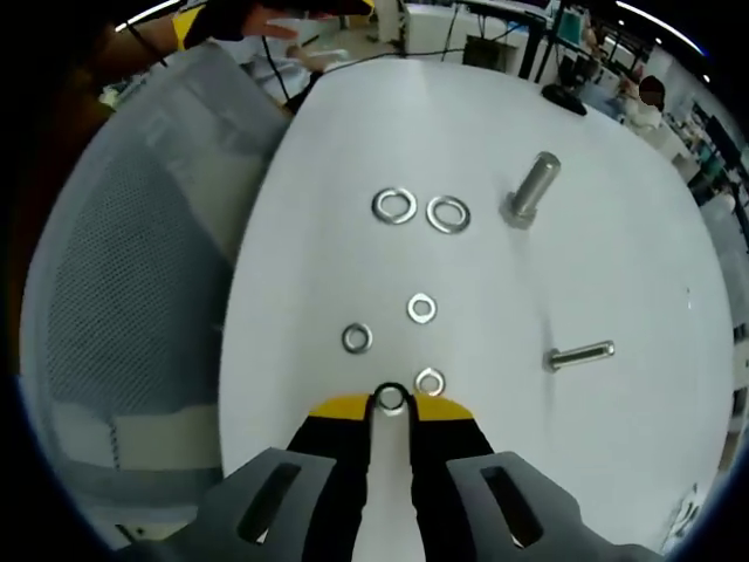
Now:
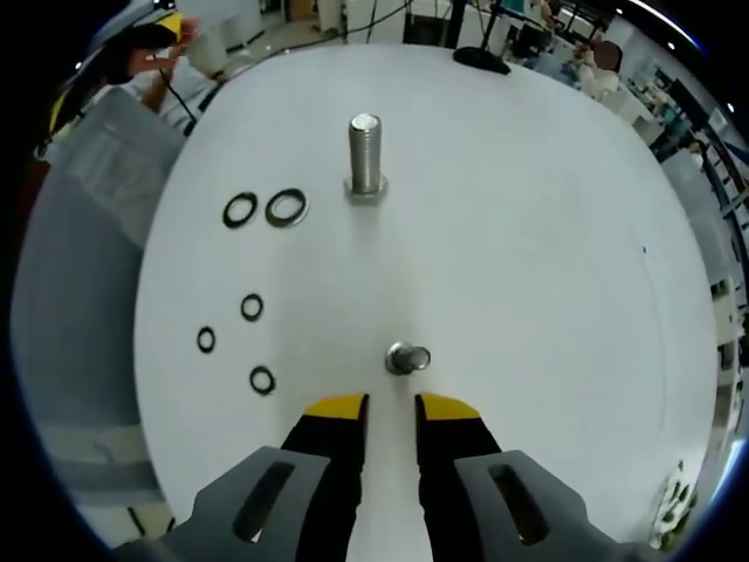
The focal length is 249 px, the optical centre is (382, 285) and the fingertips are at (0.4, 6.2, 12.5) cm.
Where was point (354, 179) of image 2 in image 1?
[514, 201]
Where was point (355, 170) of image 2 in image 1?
[519, 194]
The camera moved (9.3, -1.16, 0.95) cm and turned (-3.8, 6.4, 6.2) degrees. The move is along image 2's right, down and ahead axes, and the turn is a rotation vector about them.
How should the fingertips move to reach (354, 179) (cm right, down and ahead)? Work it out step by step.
Same point in image 1: (514, 201)
Lens distortion: too large to triangulate
Depth ≈ 15.9 cm
Right of the camera ≈ -2.0 cm
Down from the camera ≈ -7.3 cm
From the fingertips = (right, down, depth) - fingertips = (-2.0, -7.3, 15.9) - (0.4, 6.2, 12.5) = (-2.4, -13.5, 3.4) cm
Is that point where the fingertips would close? no
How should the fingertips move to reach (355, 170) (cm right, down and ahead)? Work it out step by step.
Same point in image 1: (519, 194)
Lens distortion: too large to triangulate
Depth ≈ 14.9 cm
Right of the camera ≈ -1.8 cm
Down from the camera ≈ -7.5 cm
From the fingertips = (right, down, depth) - fingertips = (-1.8, -7.5, 14.9) - (0.4, 6.2, 12.5) = (-2.2, -13.7, 2.4) cm
Is that point where the fingertips would close? no
